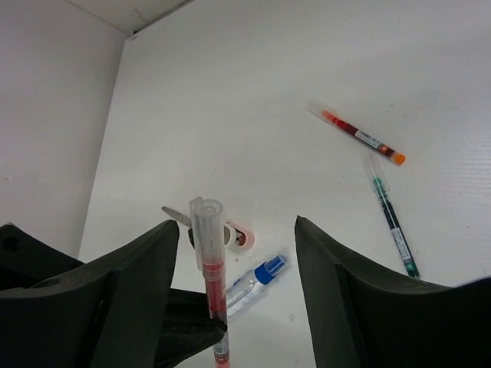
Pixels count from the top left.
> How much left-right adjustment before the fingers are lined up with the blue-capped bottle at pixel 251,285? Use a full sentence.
The left-right offset of the blue-capped bottle at pixel 251,285 with respect to the end effector is 1 cm right.
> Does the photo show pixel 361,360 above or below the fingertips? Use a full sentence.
Pixel 361,360 appears below the fingertips in the photo.
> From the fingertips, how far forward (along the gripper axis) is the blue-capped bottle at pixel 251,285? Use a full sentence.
The approach depth from the fingertips to the blue-capped bottle at pixel 251,285 is about 6 cm.
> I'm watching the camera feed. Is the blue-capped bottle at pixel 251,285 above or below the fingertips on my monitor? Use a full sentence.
In the 2D image, the blue-capped bottle at pixel 251,285 is below the fingertips.
